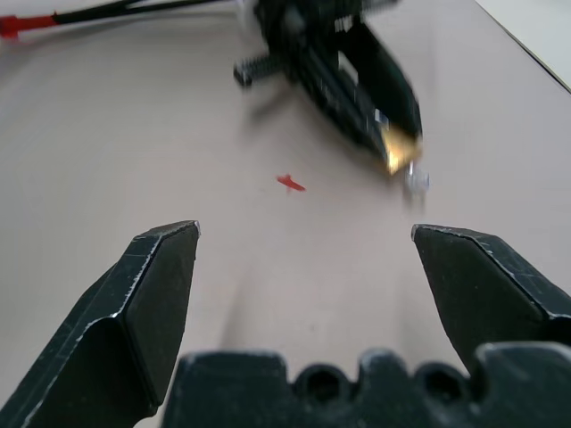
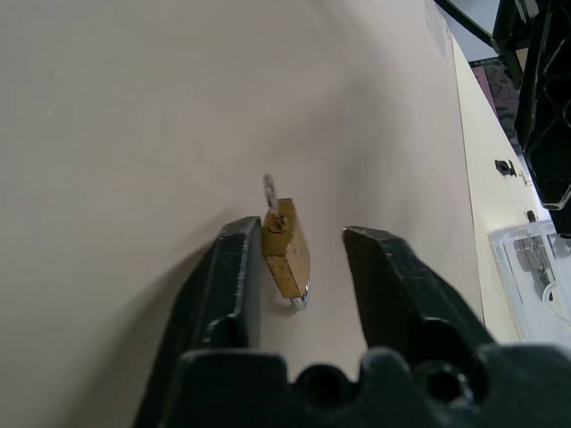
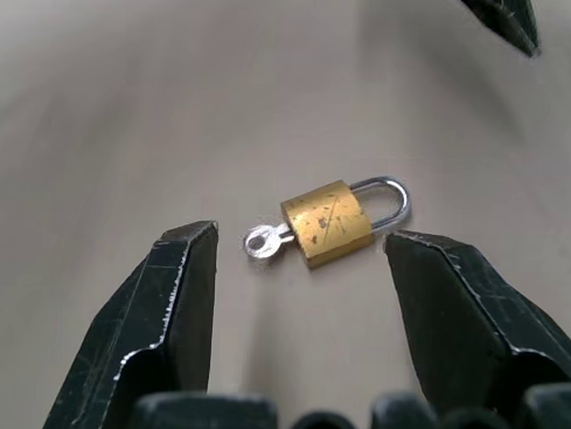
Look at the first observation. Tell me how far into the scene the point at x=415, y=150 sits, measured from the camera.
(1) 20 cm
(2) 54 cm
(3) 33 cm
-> (1)
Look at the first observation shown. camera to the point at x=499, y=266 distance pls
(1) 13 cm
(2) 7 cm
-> (2)
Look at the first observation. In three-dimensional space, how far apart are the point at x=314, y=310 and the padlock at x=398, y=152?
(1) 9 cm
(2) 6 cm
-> (1)
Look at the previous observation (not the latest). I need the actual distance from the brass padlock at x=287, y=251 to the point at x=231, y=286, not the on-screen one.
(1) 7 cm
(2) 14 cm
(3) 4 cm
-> (3)
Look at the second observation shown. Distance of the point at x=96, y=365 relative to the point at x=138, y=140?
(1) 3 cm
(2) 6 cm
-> (2)
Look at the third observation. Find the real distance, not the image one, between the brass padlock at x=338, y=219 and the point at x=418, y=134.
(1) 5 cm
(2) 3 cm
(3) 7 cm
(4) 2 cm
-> (1)
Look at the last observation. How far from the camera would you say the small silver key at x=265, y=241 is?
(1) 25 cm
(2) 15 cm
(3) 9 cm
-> (2)
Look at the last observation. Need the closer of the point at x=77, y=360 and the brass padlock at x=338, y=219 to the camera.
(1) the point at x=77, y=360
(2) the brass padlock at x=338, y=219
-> (1)
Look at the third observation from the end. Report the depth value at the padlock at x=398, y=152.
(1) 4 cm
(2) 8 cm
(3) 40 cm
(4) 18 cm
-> (4)
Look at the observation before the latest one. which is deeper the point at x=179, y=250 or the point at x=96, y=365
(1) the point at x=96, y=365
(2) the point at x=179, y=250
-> (2)
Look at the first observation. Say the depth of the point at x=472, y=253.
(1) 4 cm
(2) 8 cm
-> (2)
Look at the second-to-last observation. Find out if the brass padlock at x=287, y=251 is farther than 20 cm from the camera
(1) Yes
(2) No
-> (2)
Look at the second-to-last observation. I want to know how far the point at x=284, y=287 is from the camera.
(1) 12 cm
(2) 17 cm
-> (1)
